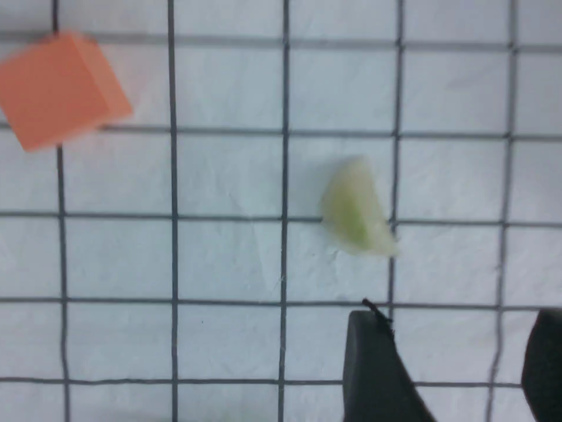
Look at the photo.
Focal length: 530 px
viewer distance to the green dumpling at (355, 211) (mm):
236
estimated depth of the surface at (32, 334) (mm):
228
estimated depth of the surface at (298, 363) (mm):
241
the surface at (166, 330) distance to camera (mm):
233
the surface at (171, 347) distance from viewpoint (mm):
235
